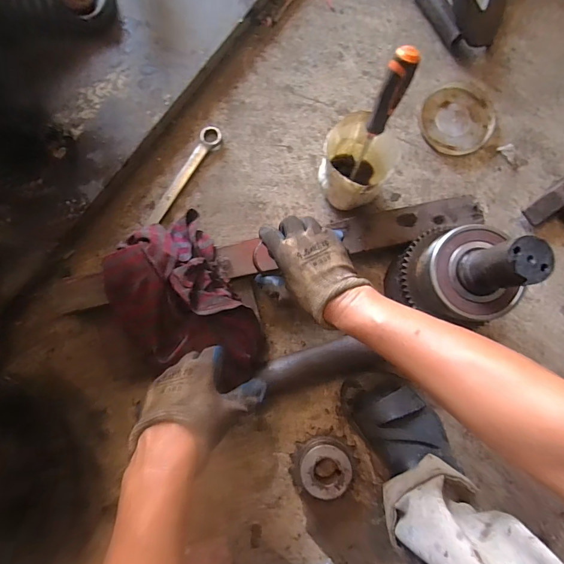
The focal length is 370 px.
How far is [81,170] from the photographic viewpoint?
56.0cm

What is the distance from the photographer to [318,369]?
0.520 metres

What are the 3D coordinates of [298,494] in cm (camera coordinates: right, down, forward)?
(2.4, 30.9, 54.1)

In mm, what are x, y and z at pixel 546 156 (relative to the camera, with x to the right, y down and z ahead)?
(426, -202, 601)

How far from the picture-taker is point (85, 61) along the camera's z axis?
0.568m

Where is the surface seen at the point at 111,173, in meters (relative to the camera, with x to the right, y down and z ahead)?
(-0.256, -0.163, 0.558)

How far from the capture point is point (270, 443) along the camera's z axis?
53.7cm

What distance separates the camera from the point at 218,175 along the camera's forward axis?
58.9 cm

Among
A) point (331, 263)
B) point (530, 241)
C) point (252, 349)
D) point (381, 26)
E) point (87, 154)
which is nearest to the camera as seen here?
point (530, 241)

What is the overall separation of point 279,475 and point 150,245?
0.371 m

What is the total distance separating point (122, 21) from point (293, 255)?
0.492m

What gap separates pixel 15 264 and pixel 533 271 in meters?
0.652

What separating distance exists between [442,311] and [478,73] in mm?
435

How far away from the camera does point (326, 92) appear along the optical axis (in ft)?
1.998

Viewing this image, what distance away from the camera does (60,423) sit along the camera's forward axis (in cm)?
47.4

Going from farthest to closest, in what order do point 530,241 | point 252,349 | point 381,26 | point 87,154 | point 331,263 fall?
point 381,26 > point 87,154 > point 252,349 > point 331,263 > point 530,241

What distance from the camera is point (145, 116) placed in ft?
1.863

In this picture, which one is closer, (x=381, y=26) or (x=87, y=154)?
(x=87, y=154)

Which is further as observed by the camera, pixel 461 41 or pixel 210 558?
pixel 461 41

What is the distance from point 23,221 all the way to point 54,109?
6.88 inches

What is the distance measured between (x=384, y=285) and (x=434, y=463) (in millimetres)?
247

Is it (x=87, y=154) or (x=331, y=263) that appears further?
(x=87, y=154)

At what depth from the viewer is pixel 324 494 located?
51.7cm
